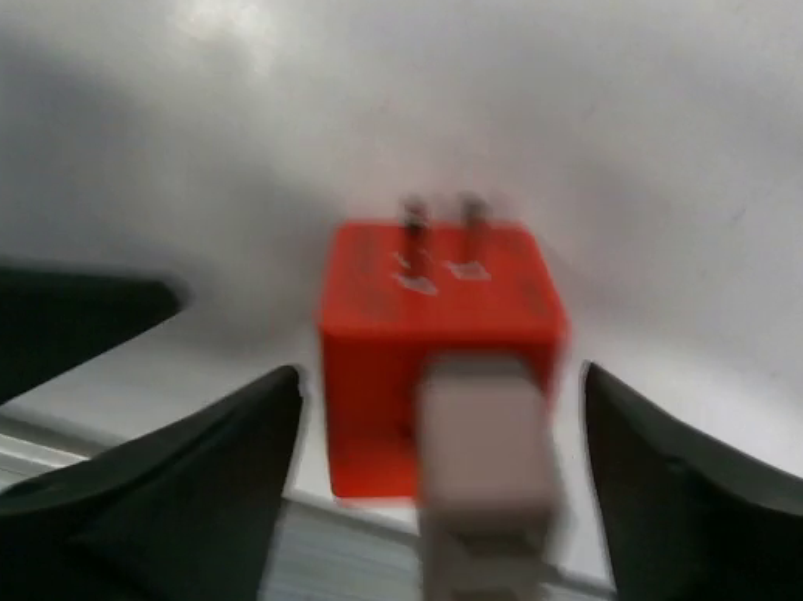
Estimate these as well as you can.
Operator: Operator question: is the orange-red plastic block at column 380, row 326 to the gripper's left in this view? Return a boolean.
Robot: true
